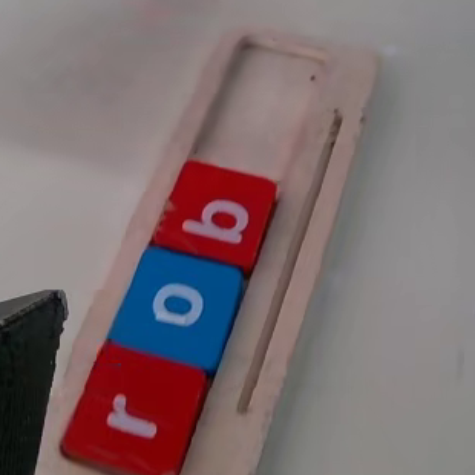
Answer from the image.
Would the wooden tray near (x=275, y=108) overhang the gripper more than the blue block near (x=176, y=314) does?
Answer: yes
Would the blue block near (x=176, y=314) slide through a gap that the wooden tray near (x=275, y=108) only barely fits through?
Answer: yes
